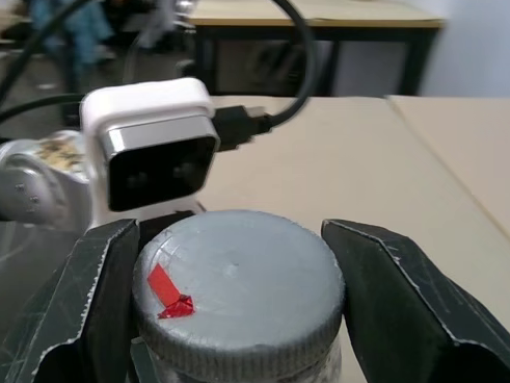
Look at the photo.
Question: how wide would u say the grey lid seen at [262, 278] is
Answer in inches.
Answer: 1.7 inches

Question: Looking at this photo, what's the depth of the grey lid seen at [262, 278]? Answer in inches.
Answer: 3.4 inches

